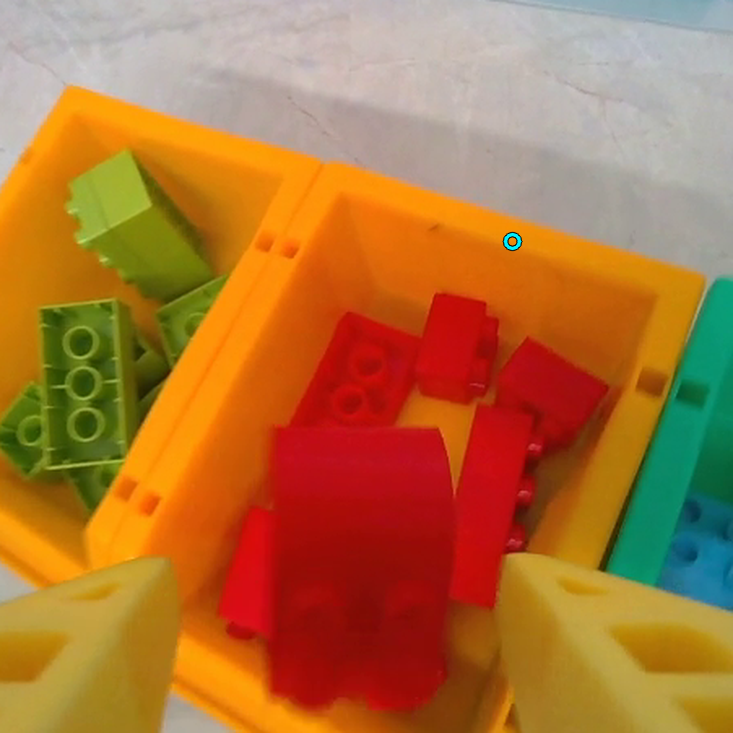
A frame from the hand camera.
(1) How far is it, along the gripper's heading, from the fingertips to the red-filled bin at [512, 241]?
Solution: 11.5 centimetres
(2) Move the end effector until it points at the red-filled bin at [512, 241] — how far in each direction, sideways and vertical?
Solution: right: 5.3 centimetres, up: 1.8 centimetres
